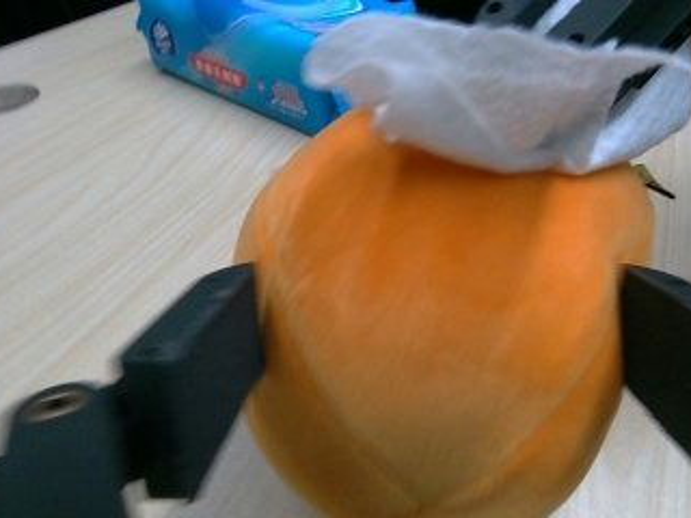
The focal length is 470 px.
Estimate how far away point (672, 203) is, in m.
0.281
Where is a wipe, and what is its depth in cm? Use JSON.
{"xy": [495, 96], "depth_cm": 8.0}
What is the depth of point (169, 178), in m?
0.279
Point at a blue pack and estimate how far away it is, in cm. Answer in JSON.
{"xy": [232, 44], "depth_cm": 30.8}
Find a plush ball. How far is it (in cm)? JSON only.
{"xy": [430, 404], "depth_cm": 7.4}
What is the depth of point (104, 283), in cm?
22.0
